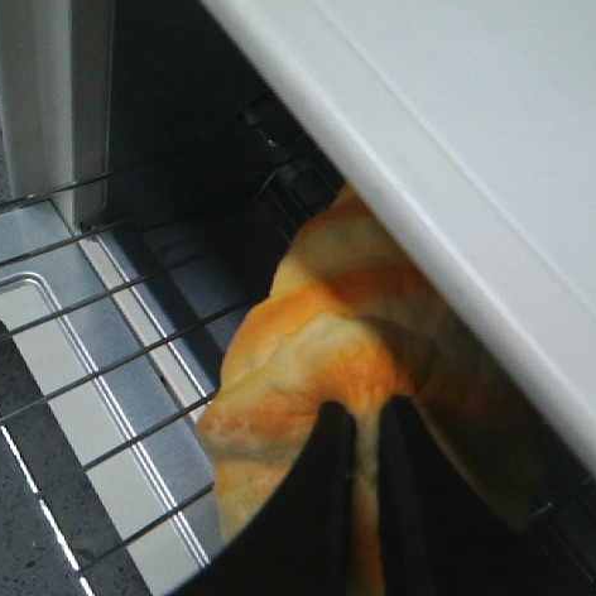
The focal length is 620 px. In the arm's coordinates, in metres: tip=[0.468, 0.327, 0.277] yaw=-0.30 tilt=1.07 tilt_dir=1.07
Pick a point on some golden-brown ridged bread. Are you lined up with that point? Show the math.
Golden-brown ridged bread: pixel (354, 330)
Spot straight below the gripper: (374, 447)
Gap right in the image: about -0.008 m
Gap up in the image: about 0.019 m
Image right, in the arm's axes = (cos(yaw), sin(yaw)) = (cos(-0.30), sin(-0.30)) = (0.955, -0.296)
Image up, in the arm's axes = (-sin(yaw), cos(yaw)) = (0.296, 0.955)
Move = gap right * image right + gap up * image up = -0.008 * (0.955, -0.296) + 0.019 * (0.296, 0.955) = (-0.002, 0.021) m
New position = tip + move = (0.468, 0.327) + (-0.002, 0.021) = (0.466, 0.348) m
Length of the move = sqrt((-0.002)^2 + 0.021^2) = 0.021 m
Lined up (within 0.02 m)? 0.021 >= 0.02, so no
